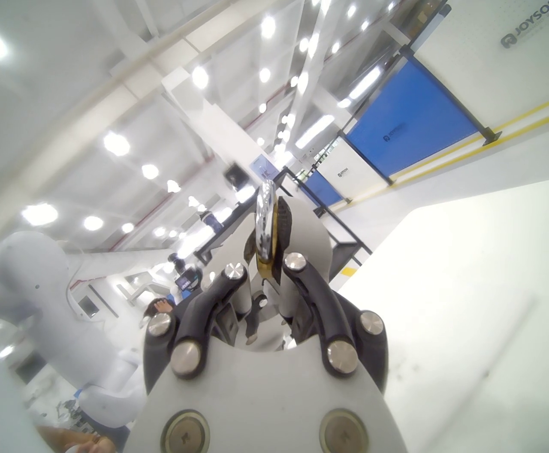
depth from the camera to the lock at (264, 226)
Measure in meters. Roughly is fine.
0.13 meters
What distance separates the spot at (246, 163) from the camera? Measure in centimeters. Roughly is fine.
319 centimeters
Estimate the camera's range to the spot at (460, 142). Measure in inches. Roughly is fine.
78 inches
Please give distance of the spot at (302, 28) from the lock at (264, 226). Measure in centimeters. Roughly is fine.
566 centimeters
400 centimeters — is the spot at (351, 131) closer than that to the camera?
yes
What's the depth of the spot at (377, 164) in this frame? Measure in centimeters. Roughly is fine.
297 centimeters
